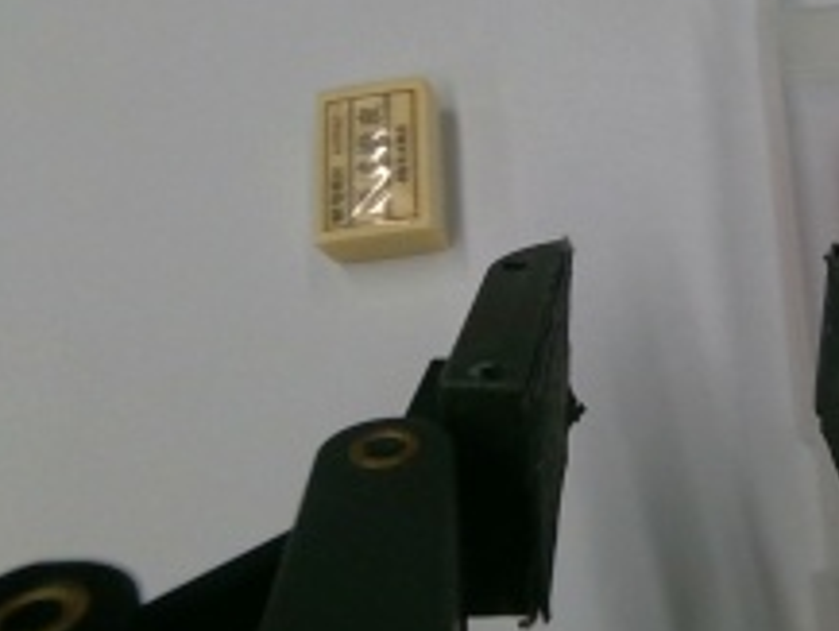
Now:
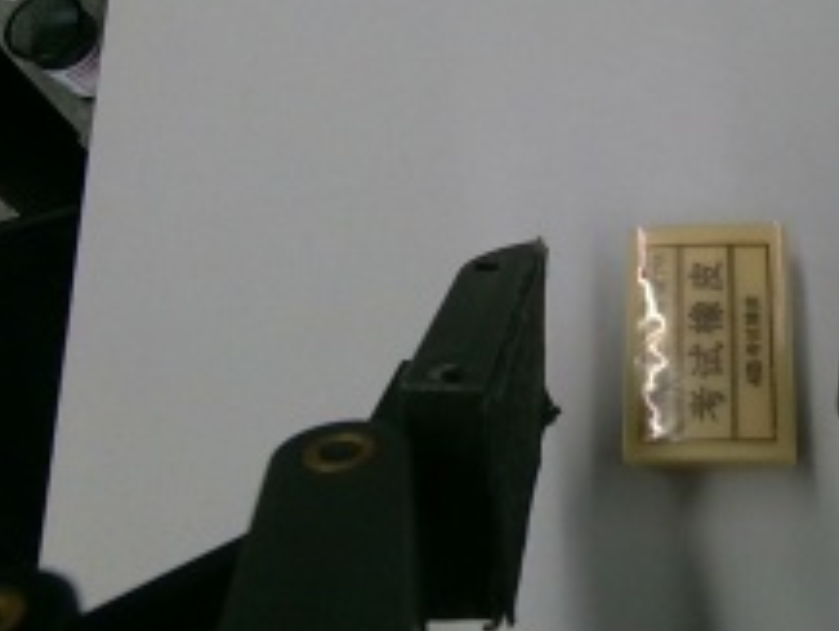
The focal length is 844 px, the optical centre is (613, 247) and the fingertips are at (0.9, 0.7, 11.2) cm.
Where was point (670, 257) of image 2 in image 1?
[344, 108]
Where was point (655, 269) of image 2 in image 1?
[334, 118]
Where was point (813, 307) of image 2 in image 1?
[468, 141]
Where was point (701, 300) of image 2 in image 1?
[365, 132]
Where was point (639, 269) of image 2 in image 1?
[323, 118]
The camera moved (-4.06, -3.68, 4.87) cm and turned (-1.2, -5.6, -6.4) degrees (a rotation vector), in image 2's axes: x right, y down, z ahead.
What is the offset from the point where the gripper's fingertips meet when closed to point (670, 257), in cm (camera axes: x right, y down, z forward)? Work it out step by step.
Same point in image 1: (344, 108)
Lens distortion: small
With the camera's turn undone = (344, 108) rotated by (1.2, 5.6, 6.4) degrees = (449, 69)
Disparity in x = 449 - 670 = -221 px
Pixels from centre = 449 - 613 = -164 px
Depth = (focal length · move right - pixels from centre · move ahead) / disparity = (844 · (-4.06) - (-164) · 4.87) / (-221) = (-3426.64 - (-798.68)) / (-221) = -2627.96 / (-221) = 11.9 cm
Right of the camera = (x - centre x) · depth / focal length = (670 - 613) · 11.9 / 844 = 0.8 cm
Down from the camera = (y - centre y) · depth / focal length = (257 - 247) · 11.9 / 844 = 0.1 cm
From the fingertips = (right, down, depth) - fingertips = (0.8, 0.1, 11.9) - (0.9, 0.7, 11.2) = (-0.1, -0.6, 0.7) cm
Between the fingers? maybe
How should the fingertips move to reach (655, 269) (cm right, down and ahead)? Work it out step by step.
Same point in image 1: (334, 118)
Lens distortion: small
With the camera's turn undone = (334, 118) rotated by (1.2, 5.6, 6.4) degrees = (438, 78)
Disparity in x = 438 - 655 = -217 px
Pixels from centre = 438 - 613 = -175 px
Depth = (focal length · move right - pixels from centre · move ahead) / disparity = (844 · (-4.06) - (-175) · 4.87) / (-217) = (-3426.64 - (-852.25)) / (-217) = -2574.39 / (-217) = 11.9 cm
Right of the camera = (x - centre x) · depth / focal length = (655 - 613) · 11.9 / 844 = 0.6 cm
Down from the camera = (y - centre y) · depth / focal length = (269 - 247) · 11.9 / 844 = 0.3 cm
From the fingertips = (right, down, depth) - fingertips = (0.6, 0.3, 11.9) - (0.9, 0.7, 11.2) = (-0.3, -0.4, 0.7) cm
Between the fingers? maybe
